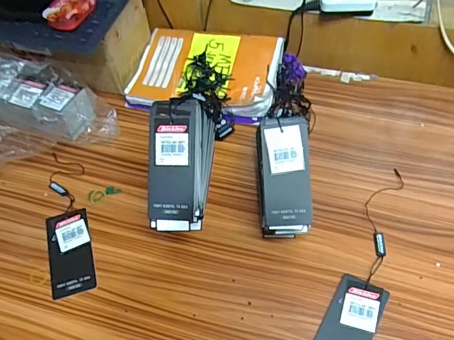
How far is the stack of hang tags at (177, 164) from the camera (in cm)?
46.0
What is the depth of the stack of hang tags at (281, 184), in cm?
45.0
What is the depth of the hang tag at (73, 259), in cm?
47.1
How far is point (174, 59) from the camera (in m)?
0.579
